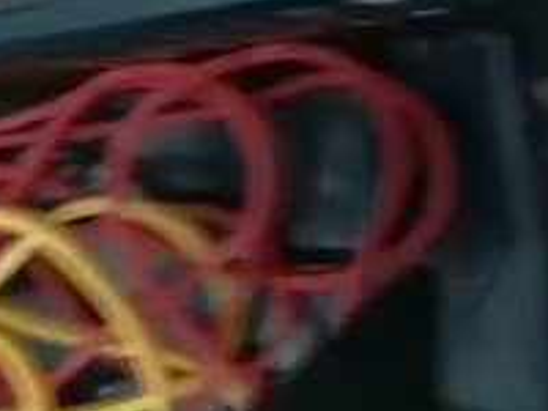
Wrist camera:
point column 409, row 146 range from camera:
4.3 inches.
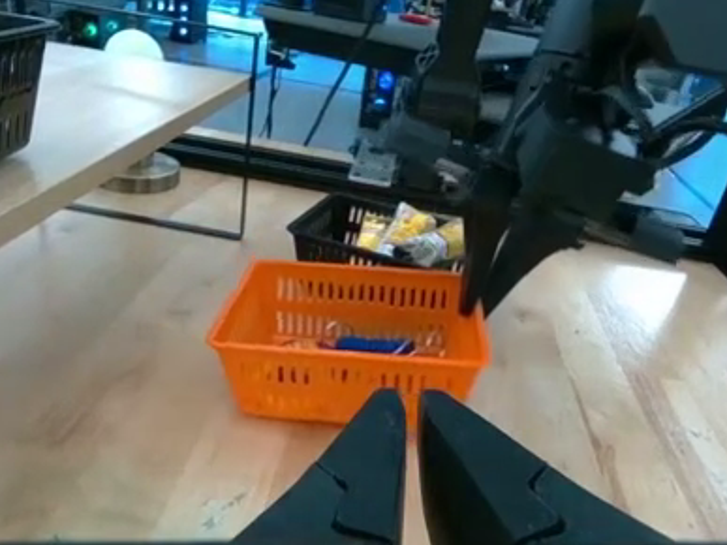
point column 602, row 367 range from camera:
18.7 inches.
